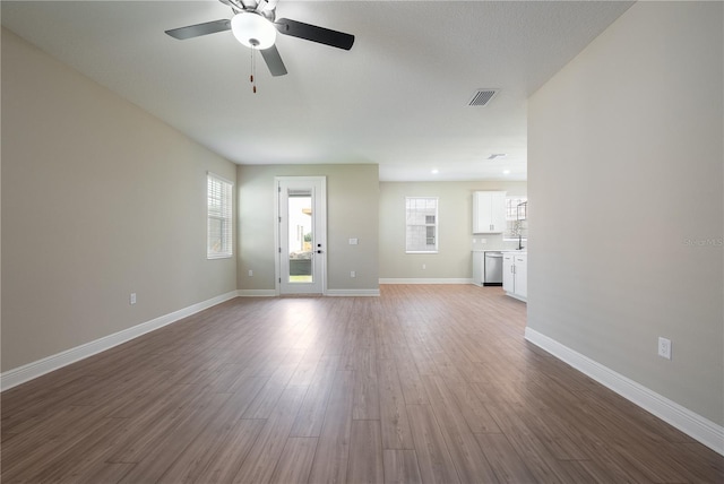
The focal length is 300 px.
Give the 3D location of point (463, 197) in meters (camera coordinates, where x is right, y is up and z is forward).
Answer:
(2.72, 1.20, 8.09)

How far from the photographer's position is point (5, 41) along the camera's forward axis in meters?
2.21

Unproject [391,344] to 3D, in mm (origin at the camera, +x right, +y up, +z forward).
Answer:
(321, -1096, 3225)

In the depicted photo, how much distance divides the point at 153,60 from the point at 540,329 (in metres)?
4.46

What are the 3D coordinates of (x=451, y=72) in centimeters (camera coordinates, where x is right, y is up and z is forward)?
(83, 156, 278)

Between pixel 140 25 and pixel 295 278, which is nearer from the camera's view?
pixel 140 25

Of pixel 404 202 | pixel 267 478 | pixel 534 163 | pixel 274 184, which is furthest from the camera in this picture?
pixel 404 202

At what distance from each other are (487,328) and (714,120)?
9.34 ft

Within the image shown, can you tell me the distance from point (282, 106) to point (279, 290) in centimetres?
380

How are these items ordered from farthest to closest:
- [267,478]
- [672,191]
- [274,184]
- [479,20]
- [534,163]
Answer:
[274,184]
[534,163]
[479,20]
[672,191]
[267,478]

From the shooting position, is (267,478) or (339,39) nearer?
(267,478)

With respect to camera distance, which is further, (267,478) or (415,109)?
(415,109)

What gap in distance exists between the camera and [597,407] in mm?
1968

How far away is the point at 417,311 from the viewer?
15.8 feet

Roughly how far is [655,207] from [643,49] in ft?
3.42

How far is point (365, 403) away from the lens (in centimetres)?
202

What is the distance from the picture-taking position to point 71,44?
7.84 ft

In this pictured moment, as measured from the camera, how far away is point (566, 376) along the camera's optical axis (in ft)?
8.00

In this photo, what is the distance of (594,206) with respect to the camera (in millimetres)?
2383

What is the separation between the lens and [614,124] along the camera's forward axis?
7.14 ft

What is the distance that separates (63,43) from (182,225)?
7.75 ft

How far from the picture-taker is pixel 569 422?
1.80 metres

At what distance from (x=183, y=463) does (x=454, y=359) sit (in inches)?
86.0
